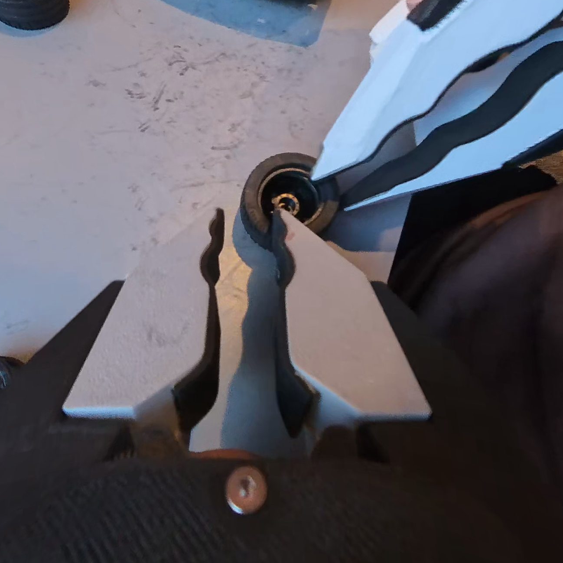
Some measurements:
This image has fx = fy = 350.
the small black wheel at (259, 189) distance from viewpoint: 15cm.
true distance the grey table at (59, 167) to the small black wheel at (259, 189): 10cm.
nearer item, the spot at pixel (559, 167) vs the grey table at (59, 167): The grey table at (59, 167).
